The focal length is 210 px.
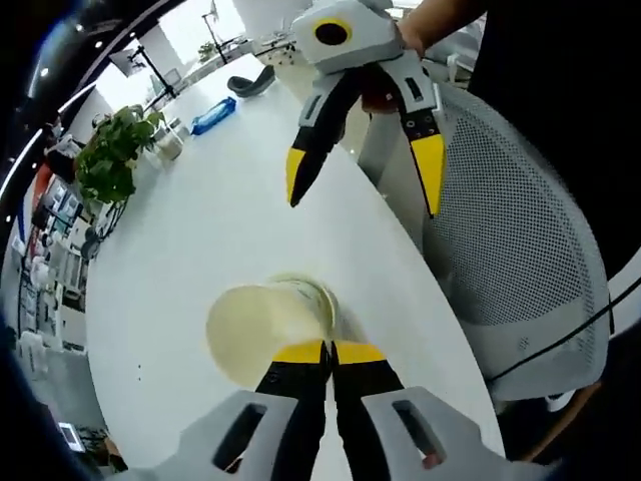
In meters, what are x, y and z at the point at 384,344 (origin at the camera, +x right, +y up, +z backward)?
(0.069, -0.123, -0.223)

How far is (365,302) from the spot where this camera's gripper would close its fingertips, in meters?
0.14

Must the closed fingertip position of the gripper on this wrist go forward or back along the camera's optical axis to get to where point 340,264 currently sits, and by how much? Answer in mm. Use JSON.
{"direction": "forward", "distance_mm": 152}

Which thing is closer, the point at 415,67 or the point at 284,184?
the point at 415,67

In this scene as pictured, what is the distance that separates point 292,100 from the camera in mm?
491

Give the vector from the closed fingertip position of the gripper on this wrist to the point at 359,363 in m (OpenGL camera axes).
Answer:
(0.017, -0.003, 0.044)

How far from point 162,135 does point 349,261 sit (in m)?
0.70

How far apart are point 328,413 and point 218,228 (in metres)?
0.34

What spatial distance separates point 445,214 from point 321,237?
7.43 inches

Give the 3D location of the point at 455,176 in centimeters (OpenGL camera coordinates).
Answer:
(17.6, 8.6, -24.1)

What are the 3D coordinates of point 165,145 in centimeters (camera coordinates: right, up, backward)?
(-52.6, 31.0, -49.9)

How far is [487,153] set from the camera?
17.5cm

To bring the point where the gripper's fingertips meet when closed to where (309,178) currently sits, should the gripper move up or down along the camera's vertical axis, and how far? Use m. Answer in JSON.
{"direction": "up", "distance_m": 0.105}

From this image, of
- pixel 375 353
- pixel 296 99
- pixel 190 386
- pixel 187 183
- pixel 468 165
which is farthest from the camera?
pixel 296 99

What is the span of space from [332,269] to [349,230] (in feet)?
0.19

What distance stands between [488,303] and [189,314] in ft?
1.59

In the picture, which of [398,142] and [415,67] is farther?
[398,142]

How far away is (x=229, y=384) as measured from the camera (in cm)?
23.3

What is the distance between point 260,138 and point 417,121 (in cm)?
41.5

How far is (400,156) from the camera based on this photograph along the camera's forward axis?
290 mm

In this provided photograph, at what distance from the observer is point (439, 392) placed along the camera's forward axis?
0.18 m

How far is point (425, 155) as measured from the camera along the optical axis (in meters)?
0.12

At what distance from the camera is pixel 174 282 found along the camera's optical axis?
329 mm

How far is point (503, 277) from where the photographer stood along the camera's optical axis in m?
0.21

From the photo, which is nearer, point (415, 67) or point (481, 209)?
point (415, 67)

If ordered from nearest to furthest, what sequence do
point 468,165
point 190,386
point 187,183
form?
1. point 468,165
2. point 190,386
3. point 187,183

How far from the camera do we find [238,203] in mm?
364
